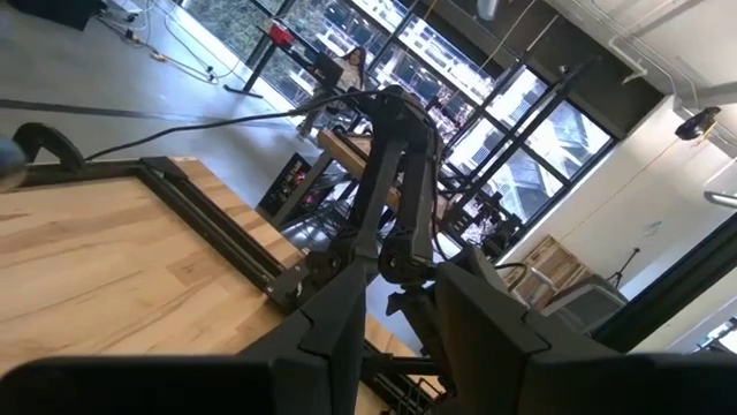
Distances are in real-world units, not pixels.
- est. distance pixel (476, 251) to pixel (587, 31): 4.47 metres
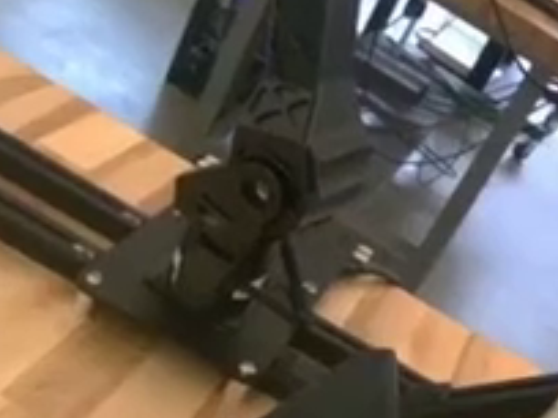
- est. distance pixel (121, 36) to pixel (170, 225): 2.17 metres
